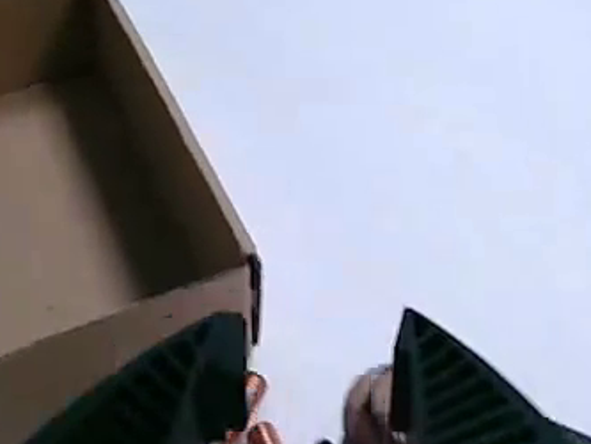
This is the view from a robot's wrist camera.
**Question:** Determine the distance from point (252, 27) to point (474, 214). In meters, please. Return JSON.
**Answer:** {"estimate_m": 0.145}

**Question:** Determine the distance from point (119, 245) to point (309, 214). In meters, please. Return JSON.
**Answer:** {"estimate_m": 0.075}

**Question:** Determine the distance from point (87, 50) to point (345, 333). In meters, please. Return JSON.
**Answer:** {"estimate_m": 0.171}

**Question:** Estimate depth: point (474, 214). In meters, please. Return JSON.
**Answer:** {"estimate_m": 0.322}

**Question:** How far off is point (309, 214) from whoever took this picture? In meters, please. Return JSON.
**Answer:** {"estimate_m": 0.319}

